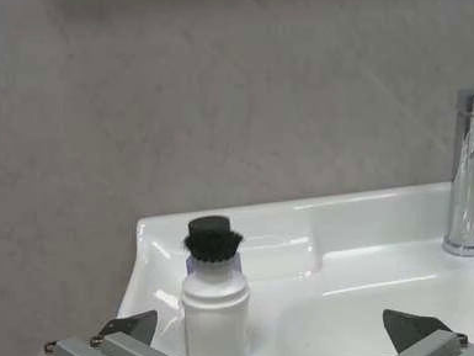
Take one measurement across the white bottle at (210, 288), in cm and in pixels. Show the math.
Actual span: about 3.6 cm
Edge pixels: (182, 288), (248, 288)
Span in the image = 248 - 182 = 66 px
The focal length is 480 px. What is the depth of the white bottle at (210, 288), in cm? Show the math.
Depth = focal length * actual span / span in the image = 480 * 3.6 / 66 = 26.2 cm
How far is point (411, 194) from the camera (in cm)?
61.0
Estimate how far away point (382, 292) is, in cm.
52.1
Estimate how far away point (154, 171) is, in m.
0.587
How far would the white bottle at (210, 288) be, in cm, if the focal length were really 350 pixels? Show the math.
Depth = focal length * actual span / span in the image = 350 * 3.6 / 66 = 19.1 cm
